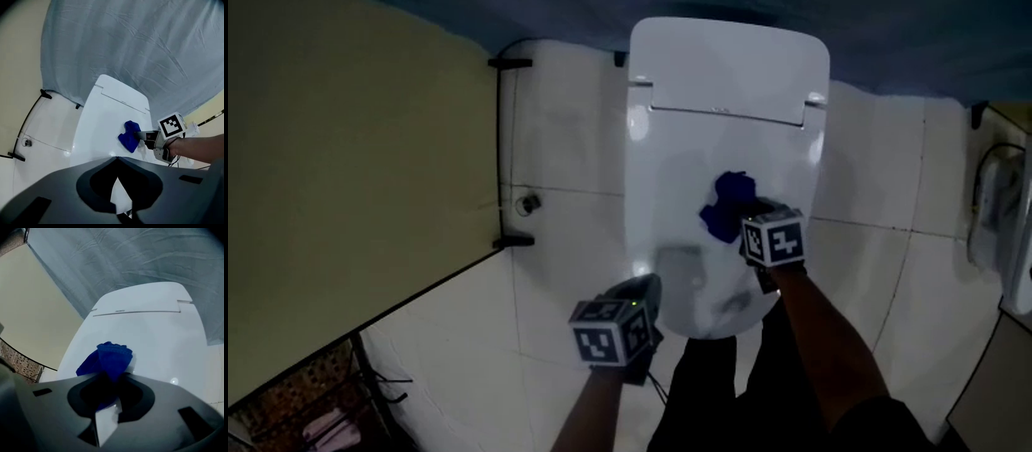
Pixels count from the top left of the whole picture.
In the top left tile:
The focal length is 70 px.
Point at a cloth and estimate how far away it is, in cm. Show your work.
Location: (130, 136)
Edge pixels: (124, 147), (136, 123)
Span in pixels = sqrt((136 - 124)^2 + (147 - 123)^2) = 27 px
Real span: about 11.8 cm
Depth = focal length * real span / span in pixels = 70 * 11.8 / 27 = 30.6 cm
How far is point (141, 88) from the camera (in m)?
0.571
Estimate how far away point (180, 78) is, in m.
0.436
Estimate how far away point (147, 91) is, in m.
0.589
